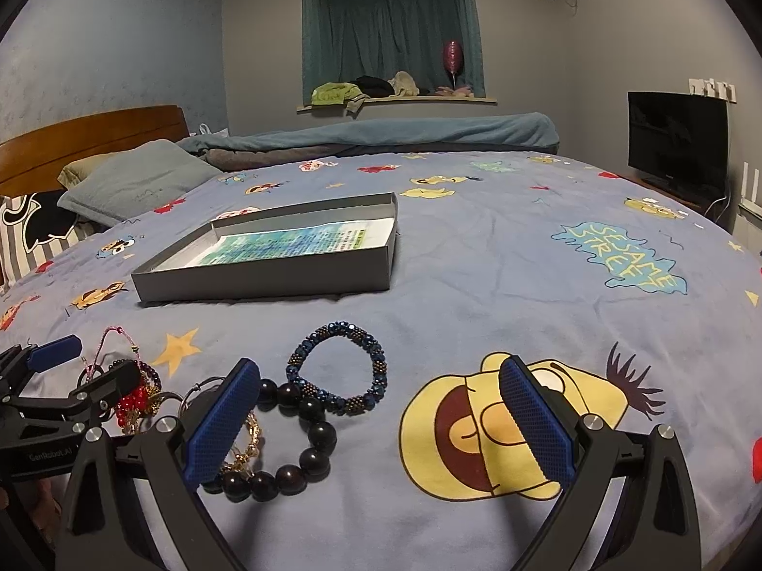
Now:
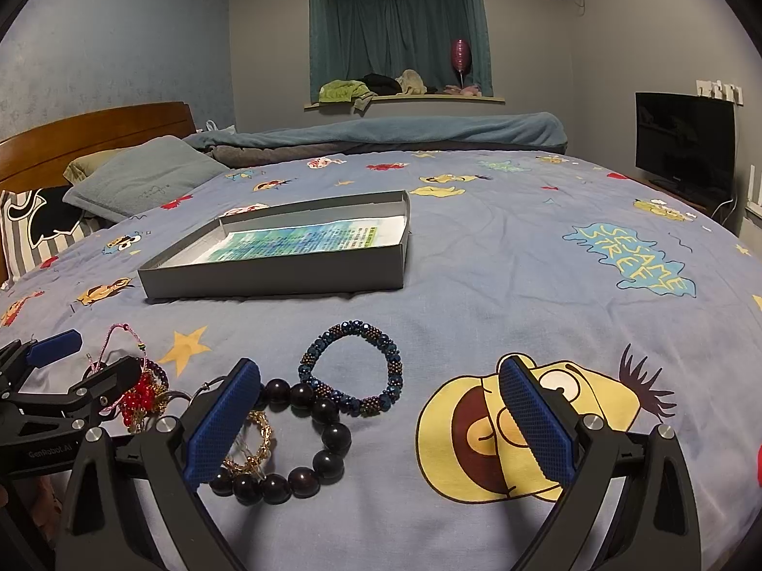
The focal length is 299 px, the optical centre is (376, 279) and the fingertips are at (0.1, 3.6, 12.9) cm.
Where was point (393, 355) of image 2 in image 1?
[377, 355]
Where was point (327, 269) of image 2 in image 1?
[316, 271]
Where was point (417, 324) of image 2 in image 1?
[402, 324]
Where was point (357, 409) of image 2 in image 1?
[342, 408]
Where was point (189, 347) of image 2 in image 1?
[181, 348]
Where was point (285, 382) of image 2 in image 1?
[273, 382]
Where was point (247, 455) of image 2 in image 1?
[236, 453]
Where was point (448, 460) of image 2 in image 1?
[431, 457]
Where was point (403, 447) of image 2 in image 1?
[386, 445]
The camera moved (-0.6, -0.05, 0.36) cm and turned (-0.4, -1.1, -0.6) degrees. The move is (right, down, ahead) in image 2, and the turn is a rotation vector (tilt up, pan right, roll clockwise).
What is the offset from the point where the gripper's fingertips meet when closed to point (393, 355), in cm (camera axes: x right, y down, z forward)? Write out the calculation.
Match in image 1: (377, 355)
Lens distortion: small
Corrected for the turn = (377, 355) rotated by (0.4, 1.1, 0.6) degrees = (382, 353)
Disparity in x = 382 - 393 = -11 px
Pixels from centre = 382 - 376 = 6 px
Depth = (focal length * move right - pixels from centre * move ahead) / disparity = (299 * (-0.6) - 6 * 0.36) / (-11) = (-179.4 - 2.16) / (-11) = -181.56 / (-11) = 16.5 cm
Right of the camera = (x - centre x) * depth / focal length = (393 - 376) * 16.5 / 299 = 0.9 cm
Down from the camera = (y - centre y) * depth / focal length = (355 - 279) * 16.5 / 299 = 4.2 cm
From the fingertips = (right, down, depth) - fingertips = (0.9, 4.2, 16.5) - (0.1, 3.6, 12.9) = (0.8, 0.6, 3.6) cm
Is that point where the fingertips would close? no
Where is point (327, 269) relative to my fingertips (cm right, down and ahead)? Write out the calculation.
Match in image 1: (316, 271)
Lens distortion: small
Corrected for the turn = (316, 271) rotated by (0.4, 1.1, 0.6) degrees = (322, 268)
Disparity in x = 322 - 327 = -5 px, too small to triangulate
Estimated depth ≈ 22.1 cm
Right of the camera = (x - centre x) * depth / focal length = (327 - 376) * 22.1 / 299 = -3.6 cm
Down from the camera = (y - centre y) * depth / focal length = (269 - 279) * 22.1 / 299 = -0.7 cm
From the fingertips = (right, down, depth) - fingertips = (-3.6, -0.7, 22.1) - (0.1, 3.6, 12.9) = (-3.7, -4.3, 9.2) cm
Is that point where the fingertips would close? no
